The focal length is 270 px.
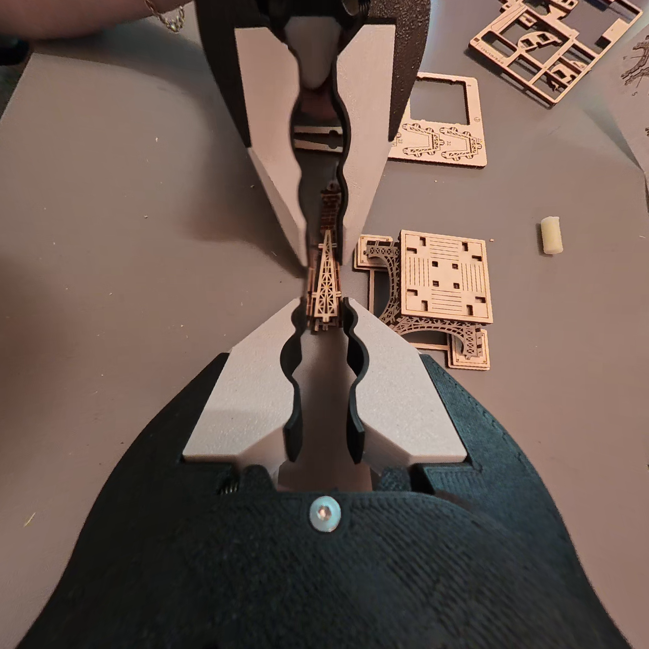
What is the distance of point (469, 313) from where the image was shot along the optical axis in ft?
0.448

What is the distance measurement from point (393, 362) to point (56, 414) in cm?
17.9

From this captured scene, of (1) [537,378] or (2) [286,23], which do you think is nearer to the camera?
(2) [286,23]

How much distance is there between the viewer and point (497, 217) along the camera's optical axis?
0.196 meters

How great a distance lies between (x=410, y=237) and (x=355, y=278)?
0.045m

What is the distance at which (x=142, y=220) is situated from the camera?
7.01 inches

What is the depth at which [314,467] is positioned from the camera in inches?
5.77

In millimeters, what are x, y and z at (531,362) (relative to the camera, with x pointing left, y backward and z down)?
(-128, -169, 24)

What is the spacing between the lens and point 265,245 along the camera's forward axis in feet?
0.588

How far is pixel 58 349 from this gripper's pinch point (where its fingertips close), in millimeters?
153

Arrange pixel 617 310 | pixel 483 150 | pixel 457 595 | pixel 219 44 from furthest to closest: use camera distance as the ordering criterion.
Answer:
pixel 483 150, pixel 617 310, pixel 219 44, pixel 457 595

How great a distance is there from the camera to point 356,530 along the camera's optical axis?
47mm

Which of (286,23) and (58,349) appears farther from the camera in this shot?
(58,349)

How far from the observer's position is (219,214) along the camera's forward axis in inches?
7.20

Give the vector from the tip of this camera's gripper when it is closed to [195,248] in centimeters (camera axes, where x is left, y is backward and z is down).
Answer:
(8.3, -2.3, -3.4)

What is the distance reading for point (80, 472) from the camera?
13.9 cm

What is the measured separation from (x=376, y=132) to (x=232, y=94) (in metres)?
0.066

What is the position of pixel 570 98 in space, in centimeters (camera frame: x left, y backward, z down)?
(-20.8, -23.1, -19.2)

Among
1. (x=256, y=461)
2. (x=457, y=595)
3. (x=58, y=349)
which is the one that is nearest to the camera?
(x=457, y=595)

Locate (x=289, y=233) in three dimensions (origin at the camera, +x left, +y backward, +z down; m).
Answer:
(0.019, -0.152, -0.051)

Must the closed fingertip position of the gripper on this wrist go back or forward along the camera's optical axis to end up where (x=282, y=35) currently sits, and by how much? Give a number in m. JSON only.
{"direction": "back", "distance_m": 0.029}

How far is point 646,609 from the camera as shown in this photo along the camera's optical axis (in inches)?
5.41

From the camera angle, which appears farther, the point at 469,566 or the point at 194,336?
the point at 194,336

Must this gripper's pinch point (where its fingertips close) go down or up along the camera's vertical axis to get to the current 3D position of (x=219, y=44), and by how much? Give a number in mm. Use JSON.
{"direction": "up", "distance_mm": 101}

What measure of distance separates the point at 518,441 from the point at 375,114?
188mm

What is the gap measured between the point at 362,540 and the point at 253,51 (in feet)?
0.555

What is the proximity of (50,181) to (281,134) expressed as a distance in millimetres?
171
